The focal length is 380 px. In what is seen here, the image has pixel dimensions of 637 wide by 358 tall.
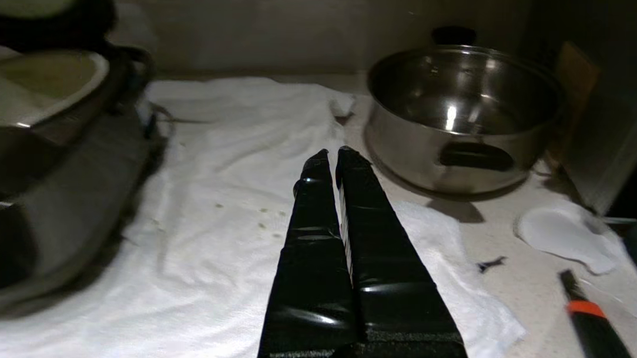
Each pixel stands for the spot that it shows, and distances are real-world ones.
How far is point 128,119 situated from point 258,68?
32.8 cm

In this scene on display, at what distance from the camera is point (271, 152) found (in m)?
0.578

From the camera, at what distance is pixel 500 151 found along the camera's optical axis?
15.59 inches

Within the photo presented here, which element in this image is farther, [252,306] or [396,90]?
[396,90]

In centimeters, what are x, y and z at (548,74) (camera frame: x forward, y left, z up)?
(52.7, -31.6, 14.5)

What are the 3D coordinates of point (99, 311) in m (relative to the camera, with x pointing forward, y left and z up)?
(0.386, 0.229, -0.138)

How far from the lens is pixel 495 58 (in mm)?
589

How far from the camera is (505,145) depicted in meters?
0.430

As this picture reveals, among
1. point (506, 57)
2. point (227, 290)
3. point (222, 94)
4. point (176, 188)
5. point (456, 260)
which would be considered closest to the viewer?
point (456, 260)

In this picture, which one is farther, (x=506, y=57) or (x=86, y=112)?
(x=506, y=57)

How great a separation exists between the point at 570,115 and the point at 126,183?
1.912 feet

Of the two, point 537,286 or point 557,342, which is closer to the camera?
point 557,342

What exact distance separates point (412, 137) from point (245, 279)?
0.845ft

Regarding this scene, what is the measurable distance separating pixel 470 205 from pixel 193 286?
35.8 centimetres

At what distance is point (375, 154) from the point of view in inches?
23.26

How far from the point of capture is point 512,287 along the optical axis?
1.362 ft

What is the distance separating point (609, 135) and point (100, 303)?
1.935 feet

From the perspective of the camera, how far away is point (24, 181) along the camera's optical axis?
316mm

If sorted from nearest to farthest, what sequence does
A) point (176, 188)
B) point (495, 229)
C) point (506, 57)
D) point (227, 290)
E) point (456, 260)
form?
point (456, 260)
point (227, 290)
point (495, 229)
point (176, 188)
point (506, 57)

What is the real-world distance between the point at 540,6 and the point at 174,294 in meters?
0.667

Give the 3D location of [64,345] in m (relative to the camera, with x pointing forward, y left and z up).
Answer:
(0.364, 0.251, -0.165)

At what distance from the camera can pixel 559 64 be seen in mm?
536

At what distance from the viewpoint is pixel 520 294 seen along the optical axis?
0.409 metres
